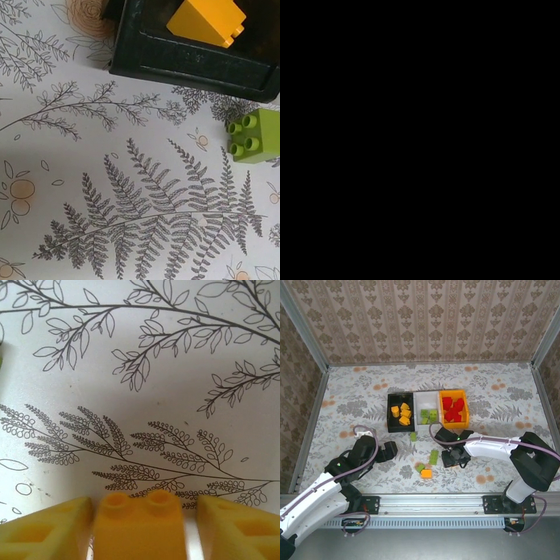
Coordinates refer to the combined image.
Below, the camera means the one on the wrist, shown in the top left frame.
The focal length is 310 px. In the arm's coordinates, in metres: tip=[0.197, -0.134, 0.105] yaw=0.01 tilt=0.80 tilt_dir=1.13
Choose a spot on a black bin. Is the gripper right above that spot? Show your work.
Black bin: at (206, 62)
Spot straight below the gripper: (81, 262)
Offset right in the image ≈ 0.062 m
Offset up in the image ≈ 0.116 m
Image right, in the arm's axes = (cos(yaw), sin(yaw)) = (cos(0.01), sin(0.01)) = (1.000, 0.010)
Image up, in the arm's axes = (-sin(yaw), cos(yaw)) = (-0.010, 1.000)
Move = offset right * image right + offset up * image up = 0.062 * (1.000, 0.010) + 0.116 * (-0.010, 1.000) = (0.061, 0.117) m
Goal = tip + move = (0.197, -0.134) + (0.061, 0.117) = (0.258, -0.017) m
Distance to move = sqrt(0.061^2 + 0.117^2) = 0.132 m
Lined up (within 0.02 m)? 0.132 >= 0.02, so no
